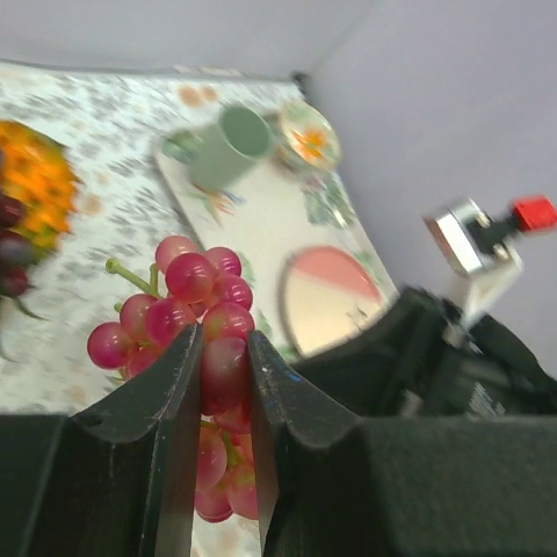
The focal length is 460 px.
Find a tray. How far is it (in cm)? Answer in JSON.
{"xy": [277, 214], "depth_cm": 68.4}
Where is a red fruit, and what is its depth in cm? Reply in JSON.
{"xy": [14, 283], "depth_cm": 30.4}
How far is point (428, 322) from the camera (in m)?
0.249
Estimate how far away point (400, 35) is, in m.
0.718
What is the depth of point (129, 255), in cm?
53.8
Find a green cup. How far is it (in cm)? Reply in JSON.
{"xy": [239, 142], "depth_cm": 58.4}
